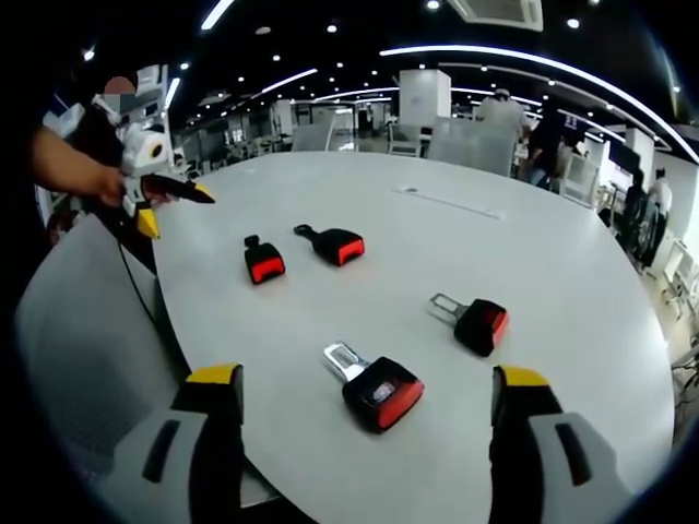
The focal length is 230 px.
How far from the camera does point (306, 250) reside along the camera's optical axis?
1.160 ft

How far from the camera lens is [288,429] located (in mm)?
142

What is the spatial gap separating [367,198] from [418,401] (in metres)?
0.476

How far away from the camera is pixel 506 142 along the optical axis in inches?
32.12

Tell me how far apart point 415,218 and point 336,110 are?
675.5cm

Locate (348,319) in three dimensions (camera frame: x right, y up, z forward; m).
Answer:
(-0.009, -0.053, 0.238)

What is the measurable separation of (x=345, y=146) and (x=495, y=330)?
6001 millimetres

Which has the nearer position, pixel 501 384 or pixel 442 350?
pixel 501 384

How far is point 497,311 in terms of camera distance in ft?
0.632

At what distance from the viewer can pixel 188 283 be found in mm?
294

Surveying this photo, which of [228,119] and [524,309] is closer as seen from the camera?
[524,309]

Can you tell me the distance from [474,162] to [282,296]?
3.547 feet

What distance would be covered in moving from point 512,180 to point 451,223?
73.0 centimetres

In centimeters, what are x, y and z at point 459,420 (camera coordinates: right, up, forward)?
(8.0, -12.0, 14.0)

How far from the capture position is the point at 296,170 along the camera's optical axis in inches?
35.15

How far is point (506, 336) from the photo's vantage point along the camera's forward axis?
0.662 ft

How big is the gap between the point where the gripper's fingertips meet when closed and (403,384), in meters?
0.043

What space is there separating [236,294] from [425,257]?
0.268 metres

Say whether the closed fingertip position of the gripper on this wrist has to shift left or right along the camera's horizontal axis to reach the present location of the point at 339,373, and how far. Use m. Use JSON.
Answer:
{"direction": "left", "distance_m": 0.020}

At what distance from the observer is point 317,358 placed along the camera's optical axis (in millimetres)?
199

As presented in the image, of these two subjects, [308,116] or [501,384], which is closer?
[501,384]

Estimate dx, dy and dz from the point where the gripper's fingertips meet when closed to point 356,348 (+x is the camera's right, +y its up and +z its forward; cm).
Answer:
(-0.5, -1.3, 8.2)

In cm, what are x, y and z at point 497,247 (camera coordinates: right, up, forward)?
(24.2, 3.7, 34.8)

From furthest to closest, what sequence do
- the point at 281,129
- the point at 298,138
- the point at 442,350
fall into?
1. the point at 281,129
2. the point at 298,138
3. the point at 442,350

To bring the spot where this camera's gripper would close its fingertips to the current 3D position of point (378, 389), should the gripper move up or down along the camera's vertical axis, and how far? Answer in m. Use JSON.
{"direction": "down", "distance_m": 0.023}

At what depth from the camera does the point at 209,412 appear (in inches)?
2.39

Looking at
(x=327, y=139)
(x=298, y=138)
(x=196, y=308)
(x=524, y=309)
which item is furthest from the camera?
(x=298, y=138)
